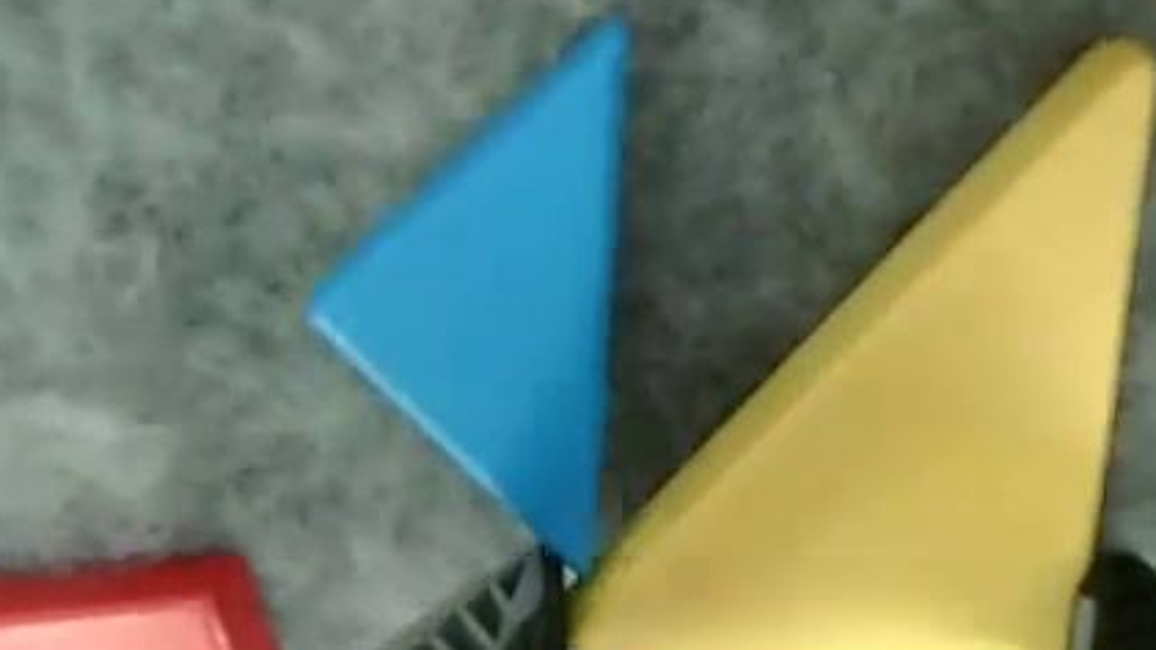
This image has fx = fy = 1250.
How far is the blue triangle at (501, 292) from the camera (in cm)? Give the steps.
Actual size ≈ 2.3 cm
Edge pixels: (322, 283), (613, 298)
Size in pixels = √((613 − 322)² + (298 − 283)²) = 291 px
Distance = focal length × actual size / size in pixels = 1250 × 2.3 / 291 = 9.9 cm
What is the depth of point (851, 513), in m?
0.108
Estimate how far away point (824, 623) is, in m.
0.113
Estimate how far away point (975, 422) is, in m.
0.104
